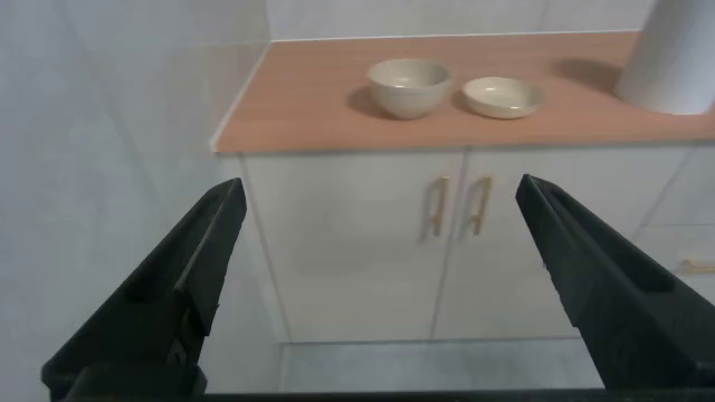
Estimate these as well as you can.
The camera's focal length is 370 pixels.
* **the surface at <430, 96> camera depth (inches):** 22.5
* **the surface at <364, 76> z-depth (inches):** 31.1
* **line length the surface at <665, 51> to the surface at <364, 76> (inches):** 20.9
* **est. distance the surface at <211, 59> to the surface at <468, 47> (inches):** 26.2
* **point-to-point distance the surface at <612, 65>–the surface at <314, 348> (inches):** 43.3
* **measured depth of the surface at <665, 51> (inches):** 23.6
